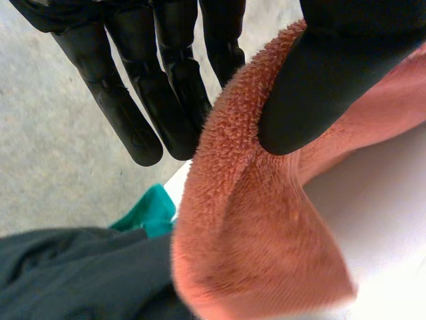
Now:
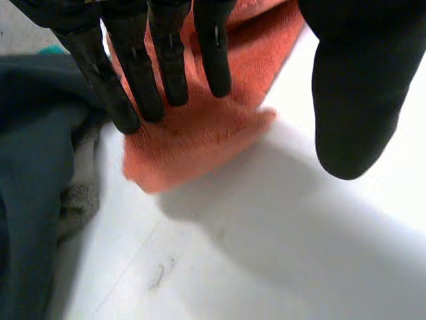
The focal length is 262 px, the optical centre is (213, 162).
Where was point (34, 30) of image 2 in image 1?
[143, 169]
